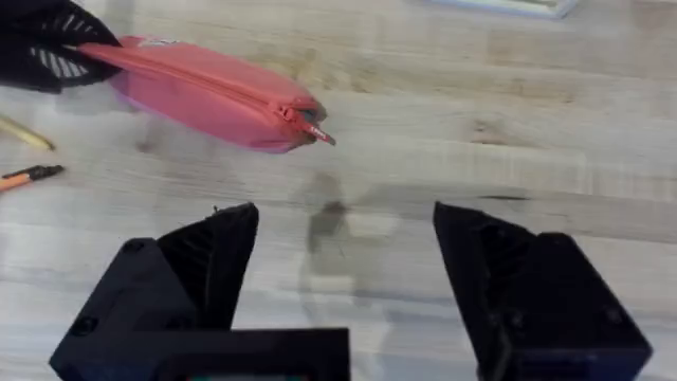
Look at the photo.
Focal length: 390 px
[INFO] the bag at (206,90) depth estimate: 35.1 cm
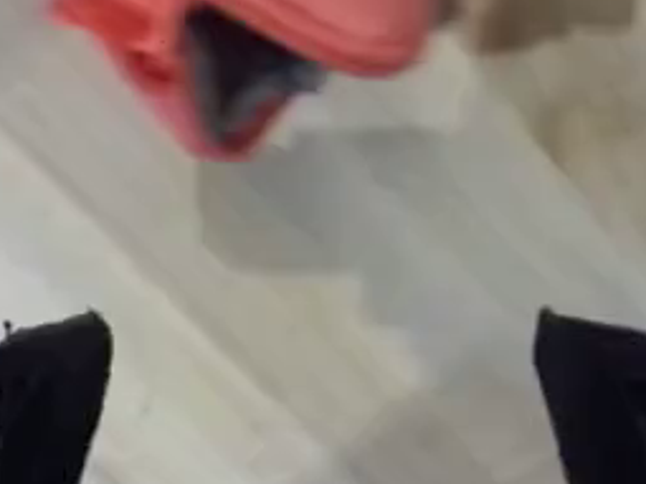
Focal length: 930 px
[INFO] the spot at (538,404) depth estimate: 33.8 cm
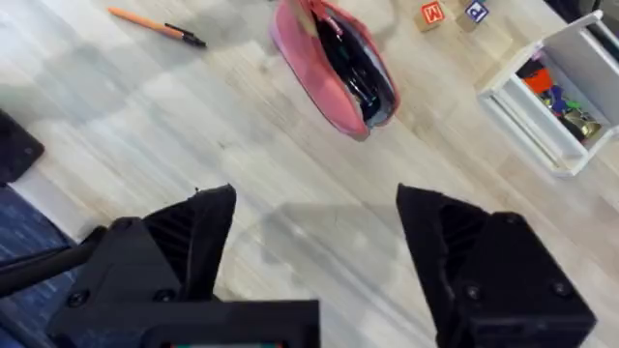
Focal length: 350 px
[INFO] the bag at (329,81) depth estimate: 47.4 cm
